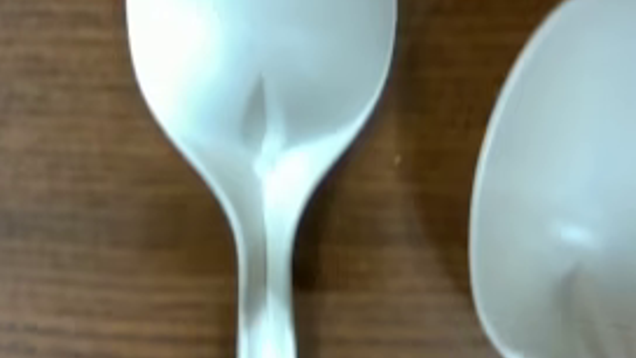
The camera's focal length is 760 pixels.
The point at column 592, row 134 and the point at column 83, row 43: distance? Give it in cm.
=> 7.2 cm
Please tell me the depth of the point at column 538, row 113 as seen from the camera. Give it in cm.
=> It's about 10.3 cm away.
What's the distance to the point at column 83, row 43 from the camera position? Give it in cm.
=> Close to 10.7 cm.
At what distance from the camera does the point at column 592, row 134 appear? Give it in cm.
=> About 10.4 cm.
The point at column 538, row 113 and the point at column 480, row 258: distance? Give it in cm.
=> Around 2.2 cm.
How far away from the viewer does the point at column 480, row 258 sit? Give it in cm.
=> Around 10.9 cm.
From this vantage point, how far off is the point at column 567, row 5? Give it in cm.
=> It's roughly 10.2 cm from the lens.
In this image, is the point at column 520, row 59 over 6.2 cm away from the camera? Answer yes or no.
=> Yes.
